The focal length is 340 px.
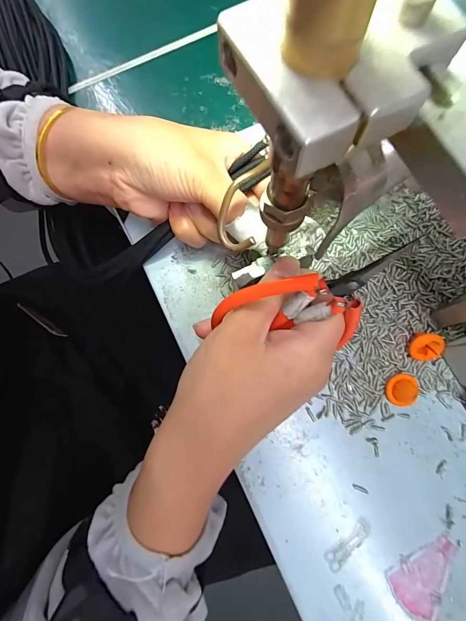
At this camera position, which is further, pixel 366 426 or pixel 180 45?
pixel 180 45

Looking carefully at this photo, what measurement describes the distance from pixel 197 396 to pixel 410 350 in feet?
0.465

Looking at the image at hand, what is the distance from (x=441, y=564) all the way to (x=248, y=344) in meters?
0.172

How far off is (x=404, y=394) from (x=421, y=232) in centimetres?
11.4

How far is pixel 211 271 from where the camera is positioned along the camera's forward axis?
23.5 cm

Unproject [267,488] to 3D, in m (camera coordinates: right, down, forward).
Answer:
(0.020, 0.104, 0.205)

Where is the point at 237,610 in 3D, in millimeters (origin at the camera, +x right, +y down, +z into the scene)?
(17, 1045, 1261)

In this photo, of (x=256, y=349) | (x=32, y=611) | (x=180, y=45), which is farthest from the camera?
(x=180, y=45)

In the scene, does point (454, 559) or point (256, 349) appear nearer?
point (256, 349)

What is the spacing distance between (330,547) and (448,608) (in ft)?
0.226

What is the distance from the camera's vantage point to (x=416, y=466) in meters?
0.206

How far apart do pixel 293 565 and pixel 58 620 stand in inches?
4.57

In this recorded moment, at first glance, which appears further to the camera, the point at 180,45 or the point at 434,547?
the point at 180,45

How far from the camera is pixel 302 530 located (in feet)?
0.656

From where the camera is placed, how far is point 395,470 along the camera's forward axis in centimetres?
20.5

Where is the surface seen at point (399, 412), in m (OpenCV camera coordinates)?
(0.104, 0.063, 0.212)

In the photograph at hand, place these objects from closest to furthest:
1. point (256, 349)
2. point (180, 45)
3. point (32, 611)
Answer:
point (256, 349) < point (32, 611) < point (180, 45)

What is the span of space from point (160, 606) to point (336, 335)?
143mm

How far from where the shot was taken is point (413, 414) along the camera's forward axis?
0.212 m

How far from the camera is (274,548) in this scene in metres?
0.200

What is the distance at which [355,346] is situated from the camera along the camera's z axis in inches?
8.65

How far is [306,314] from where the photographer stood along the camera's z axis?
16.6cm

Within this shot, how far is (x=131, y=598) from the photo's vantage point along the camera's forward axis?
162 millimetres
